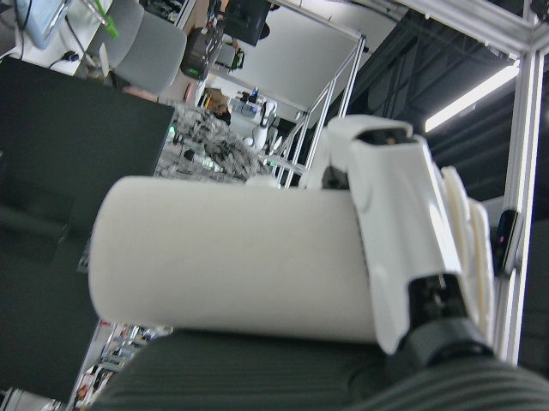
Q1. 3 inches: is the spot at (x=144, y=226) farther than that from the camera?
Options: No | Yes
A1. Yes

Q2. From where this photo was taken, how far away is the spot at (x=428, y=192)?
Options: 3.7 inches | 5.3 inches
A2. 3.7 inches

Q3. which one closer to camera, the spot at (x=317, y=390) or the spot at (x=182, y=321)?
Options: the spot at (x=317, y=390) | the spot at (x=182, y=321)
A3. the spot at (x=317, y=390)

Q4. Please give distance of the spot at (x=144, y=226) from the spot at (x=428, y=192).
Options: 2.1 inches | 1.4 inches | 3.1 inches | 0.9 inches
A4. 3.1 inches

Q5. What is the depth value of the spot at (x=145, y=355)?
Options: 4.1 inches | 6.0 inches
A5. 4.1 inches

Q6. Find the depth of the spot at (x=401, y=151).
Options: 3.9 inches | 0.5 inches | 1.0 inches | 1.9 inches
A6. 3.9 inches

Q7. Could you estimate how far the spot at (x=476, y=399) is from the camera?
Options: 2.8 inches | 4.0 inches
A7. 2.8 inches

